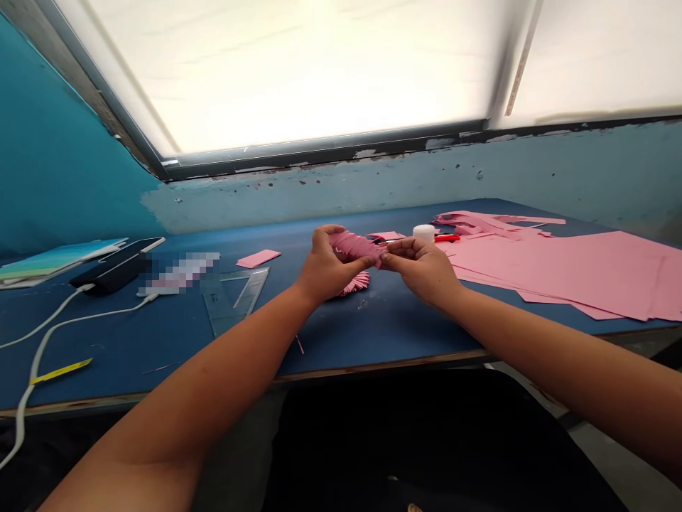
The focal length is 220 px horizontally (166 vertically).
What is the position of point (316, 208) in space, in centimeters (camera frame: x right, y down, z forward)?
(-8.4, -21.7, 77.0)

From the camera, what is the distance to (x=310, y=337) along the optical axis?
0.268 meters

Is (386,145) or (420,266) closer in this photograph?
(420,266)

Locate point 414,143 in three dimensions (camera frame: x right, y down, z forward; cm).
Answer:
(21.6, -43.6, 63.9)

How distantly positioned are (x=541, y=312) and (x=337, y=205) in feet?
2.112

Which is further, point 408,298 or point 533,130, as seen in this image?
point 533,130

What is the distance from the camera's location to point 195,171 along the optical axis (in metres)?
0.679

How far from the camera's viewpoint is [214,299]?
37.1 centimetres

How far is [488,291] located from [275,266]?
14.57 inches

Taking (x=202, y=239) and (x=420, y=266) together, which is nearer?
(x=420, y=266)

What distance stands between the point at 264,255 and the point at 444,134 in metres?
0.671

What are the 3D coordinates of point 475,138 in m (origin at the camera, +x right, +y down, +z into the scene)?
(0.399, -0.458, 0.641)

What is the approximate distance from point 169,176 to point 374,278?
74.8cm

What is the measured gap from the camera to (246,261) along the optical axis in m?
0.488

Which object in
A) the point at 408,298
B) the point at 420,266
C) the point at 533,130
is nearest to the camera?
the point at 420,266

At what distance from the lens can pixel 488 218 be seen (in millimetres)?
506

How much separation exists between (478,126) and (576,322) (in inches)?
28.28

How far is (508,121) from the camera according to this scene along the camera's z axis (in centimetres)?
60.7

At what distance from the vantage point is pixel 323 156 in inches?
26.00

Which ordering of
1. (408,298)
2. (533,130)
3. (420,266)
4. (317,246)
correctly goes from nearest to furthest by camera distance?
1. (420,266)
2. (317,246)
3. (408,298)
4. (533,130)

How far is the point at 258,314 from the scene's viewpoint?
226mm

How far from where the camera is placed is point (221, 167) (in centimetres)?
67.2

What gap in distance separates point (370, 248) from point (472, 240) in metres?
0.278
